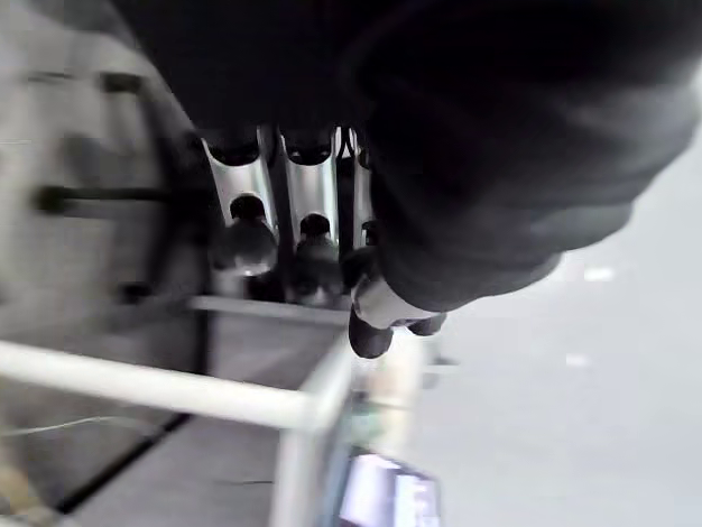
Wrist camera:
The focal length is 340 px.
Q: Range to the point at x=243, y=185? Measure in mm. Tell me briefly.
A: Somewhere near 116 millimeters.
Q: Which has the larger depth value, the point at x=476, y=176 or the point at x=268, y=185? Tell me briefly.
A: The point at x=268, y=185.
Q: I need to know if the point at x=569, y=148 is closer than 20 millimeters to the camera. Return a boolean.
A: false
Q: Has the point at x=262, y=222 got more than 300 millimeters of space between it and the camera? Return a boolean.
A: false
